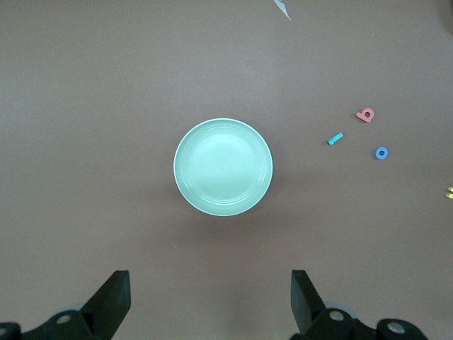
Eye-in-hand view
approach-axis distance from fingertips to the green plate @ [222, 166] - 40.5 cm
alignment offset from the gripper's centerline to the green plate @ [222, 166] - 0.3 cm left, 4.1 cm up
